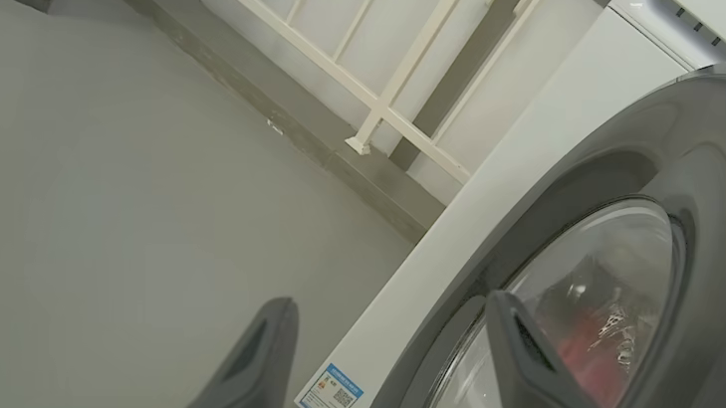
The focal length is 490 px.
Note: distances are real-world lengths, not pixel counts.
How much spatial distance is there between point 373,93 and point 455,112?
0.225 m

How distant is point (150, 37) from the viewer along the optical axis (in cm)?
140.2

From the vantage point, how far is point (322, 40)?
1313 millimetres

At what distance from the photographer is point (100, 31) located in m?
1.285

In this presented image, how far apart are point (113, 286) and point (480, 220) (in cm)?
54.8

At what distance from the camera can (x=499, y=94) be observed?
125.1 cm

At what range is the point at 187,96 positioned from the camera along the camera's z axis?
126.7cm

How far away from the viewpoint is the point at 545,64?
1188mm

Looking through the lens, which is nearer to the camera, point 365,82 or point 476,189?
point 476,189

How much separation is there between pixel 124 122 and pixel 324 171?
494 mm

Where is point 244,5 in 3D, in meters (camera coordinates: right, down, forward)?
(-0.317, -0.536, 1.355)

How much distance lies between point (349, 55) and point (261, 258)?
0.622 m

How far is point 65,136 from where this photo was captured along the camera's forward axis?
3.035 feet

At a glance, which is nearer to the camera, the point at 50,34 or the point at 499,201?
the point at 499,201

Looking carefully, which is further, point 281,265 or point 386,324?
point 281,265

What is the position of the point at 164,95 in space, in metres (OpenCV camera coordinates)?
(-0.471, -0.261, 1.211)

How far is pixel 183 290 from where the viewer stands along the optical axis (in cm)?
80.3
